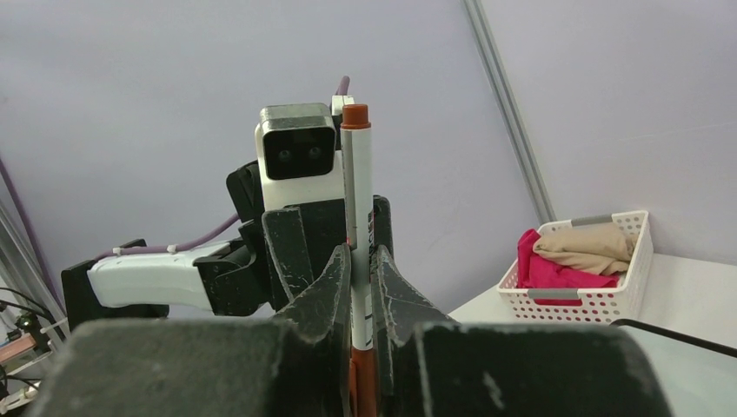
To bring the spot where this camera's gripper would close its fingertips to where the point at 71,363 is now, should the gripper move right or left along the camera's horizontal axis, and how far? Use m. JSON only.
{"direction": "left", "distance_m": 0.025}

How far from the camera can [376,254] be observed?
0.425 feet

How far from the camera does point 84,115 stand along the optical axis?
0.658 meters

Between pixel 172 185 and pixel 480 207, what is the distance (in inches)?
26.62

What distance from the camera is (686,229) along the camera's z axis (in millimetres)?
669

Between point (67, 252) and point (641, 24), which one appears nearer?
point (641, 24)

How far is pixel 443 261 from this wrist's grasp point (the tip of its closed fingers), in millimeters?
770

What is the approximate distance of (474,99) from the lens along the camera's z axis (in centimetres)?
89.3

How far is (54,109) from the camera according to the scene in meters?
0.644

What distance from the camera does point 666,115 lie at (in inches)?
24.37

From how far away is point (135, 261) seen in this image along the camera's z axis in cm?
40.7

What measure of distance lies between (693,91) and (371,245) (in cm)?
69.0

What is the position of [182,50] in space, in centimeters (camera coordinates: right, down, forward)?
(-34.6, -29.8, 69.9)

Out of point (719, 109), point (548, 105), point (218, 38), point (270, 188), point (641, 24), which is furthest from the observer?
point (548, 105)

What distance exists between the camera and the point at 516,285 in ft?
2.388

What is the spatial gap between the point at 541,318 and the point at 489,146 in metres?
0.432

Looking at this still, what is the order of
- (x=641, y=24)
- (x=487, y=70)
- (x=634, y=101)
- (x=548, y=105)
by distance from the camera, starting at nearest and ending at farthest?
(x=641, y=24) < (x=634, y=101) < (x=548, y=105) < (x=487, y=70)

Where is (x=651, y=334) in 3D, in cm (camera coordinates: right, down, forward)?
(22.9, 10.1, 30.0)

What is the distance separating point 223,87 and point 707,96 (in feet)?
2.651

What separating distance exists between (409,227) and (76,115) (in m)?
0.674

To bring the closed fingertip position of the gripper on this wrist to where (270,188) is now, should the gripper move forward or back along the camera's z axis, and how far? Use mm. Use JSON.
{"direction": "forward", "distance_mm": 79}

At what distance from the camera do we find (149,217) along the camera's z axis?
0.696 meters

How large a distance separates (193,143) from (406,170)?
0.443m

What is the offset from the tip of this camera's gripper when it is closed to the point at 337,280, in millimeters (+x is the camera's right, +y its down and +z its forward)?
(-6, 3, -45)

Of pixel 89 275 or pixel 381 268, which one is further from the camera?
pixel 89 275

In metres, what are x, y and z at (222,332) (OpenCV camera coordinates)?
(-0.013, 0.011, 0.034)

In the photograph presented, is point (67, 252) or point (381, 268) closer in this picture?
point (381, 268)
